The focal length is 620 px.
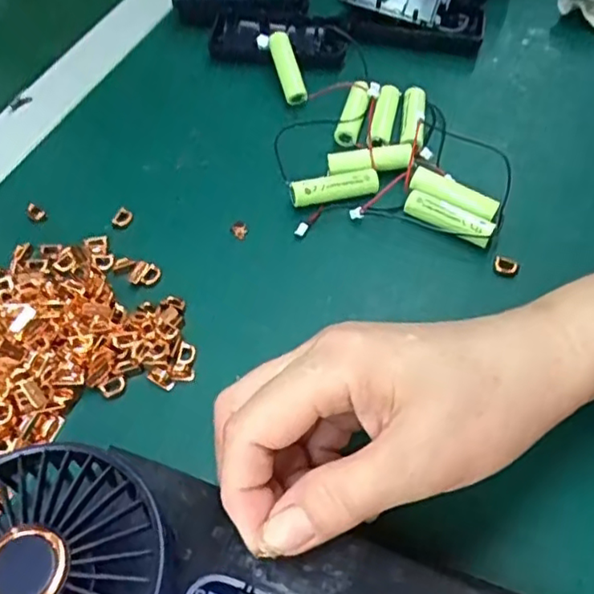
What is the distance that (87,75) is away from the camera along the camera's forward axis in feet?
1.464

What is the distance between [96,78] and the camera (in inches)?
17.49

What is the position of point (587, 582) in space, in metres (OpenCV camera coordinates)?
(0.116, 0.114, 0.247)

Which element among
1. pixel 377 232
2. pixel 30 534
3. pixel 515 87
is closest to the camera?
pixel 30 534

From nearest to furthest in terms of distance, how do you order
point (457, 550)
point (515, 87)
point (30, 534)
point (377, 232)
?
1. point (30, 534)
2. point (457, 550)
3. point (377, 232)
4. point (515, 87)

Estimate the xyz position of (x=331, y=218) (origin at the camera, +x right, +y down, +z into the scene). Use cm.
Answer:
(2.0, -4.5, 35.4)

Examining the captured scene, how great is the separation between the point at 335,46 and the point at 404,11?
6.8cm

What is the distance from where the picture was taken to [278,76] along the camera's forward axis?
1.405 ft

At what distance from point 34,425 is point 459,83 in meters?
0.339

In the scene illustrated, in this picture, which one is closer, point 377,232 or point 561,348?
point 561,348

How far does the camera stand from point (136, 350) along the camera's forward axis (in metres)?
0.302

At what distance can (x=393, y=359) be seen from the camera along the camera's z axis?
20.6 centimetres

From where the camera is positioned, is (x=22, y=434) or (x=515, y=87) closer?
(x=22, y=434)

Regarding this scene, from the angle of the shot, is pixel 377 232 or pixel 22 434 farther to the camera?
pixel 377 232

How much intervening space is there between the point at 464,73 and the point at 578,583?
32.7 cm

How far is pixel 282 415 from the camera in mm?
205

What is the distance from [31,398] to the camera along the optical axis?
11.27 inches

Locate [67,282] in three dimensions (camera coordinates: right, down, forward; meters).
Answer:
(-0.121, -0.008, 0.327)

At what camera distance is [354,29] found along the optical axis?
0.451 meters

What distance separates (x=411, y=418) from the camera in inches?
7.82

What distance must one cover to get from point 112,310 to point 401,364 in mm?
168

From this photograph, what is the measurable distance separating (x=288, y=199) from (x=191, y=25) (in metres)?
0.210

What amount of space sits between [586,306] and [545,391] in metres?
0.042
